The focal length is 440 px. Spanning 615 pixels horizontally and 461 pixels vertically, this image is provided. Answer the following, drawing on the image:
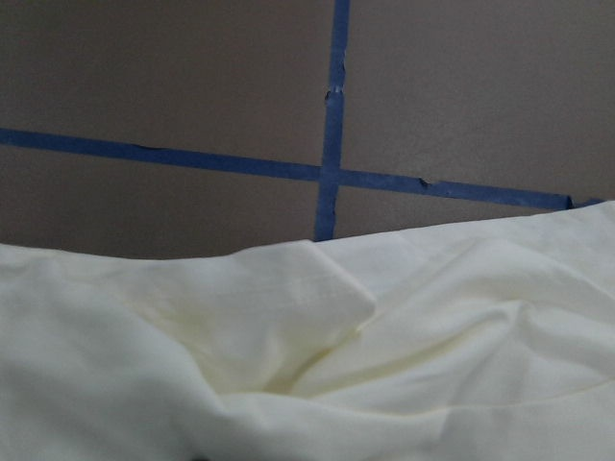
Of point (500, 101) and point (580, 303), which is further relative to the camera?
point (500, 101)

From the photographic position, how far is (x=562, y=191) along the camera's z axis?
0.763ft

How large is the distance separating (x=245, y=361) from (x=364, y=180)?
108 mm

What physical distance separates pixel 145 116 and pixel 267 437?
0.17 meters

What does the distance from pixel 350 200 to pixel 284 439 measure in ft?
0.37

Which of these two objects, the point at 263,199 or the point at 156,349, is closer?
the point at 156,349

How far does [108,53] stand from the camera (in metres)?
0.26

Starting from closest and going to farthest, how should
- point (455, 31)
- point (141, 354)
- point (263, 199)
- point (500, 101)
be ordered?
1. point (141, 354)
2. point (263, 199)
3. point (500, 101)
4. point (455, 31)

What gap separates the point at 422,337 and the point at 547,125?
0.16 meters

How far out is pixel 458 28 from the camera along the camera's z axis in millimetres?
290

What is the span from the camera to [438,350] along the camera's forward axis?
0.18m

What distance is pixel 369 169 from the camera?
23.0cm

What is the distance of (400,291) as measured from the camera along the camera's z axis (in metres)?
0.19

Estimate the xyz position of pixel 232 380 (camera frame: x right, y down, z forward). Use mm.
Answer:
(-29, 58, 169)

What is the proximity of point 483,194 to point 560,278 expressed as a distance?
0.05 meters

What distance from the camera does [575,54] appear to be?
0.940ft

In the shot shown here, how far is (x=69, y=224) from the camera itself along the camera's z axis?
203 millimetres

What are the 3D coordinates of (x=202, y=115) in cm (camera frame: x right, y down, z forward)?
(-5.7, -6.1, 23.9)

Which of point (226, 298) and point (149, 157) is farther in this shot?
point (149, 157)

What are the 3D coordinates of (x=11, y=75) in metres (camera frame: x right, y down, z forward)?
(-0.164, -0.085, 0.244)

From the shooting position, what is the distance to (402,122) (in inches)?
9.70

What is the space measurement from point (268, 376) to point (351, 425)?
36mm

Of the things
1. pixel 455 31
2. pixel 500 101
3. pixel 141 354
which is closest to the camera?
pixel 141 354
